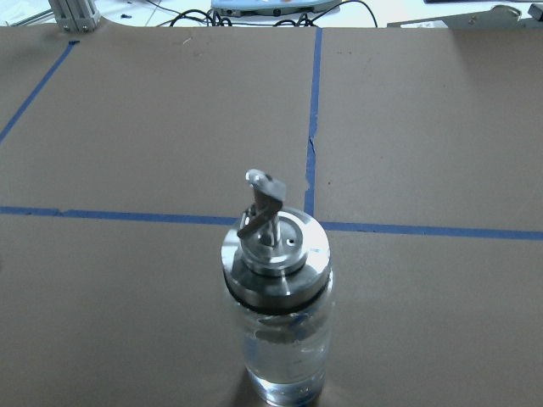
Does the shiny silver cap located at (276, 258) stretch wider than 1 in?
Yes.
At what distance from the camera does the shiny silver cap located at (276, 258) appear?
6.8 in.
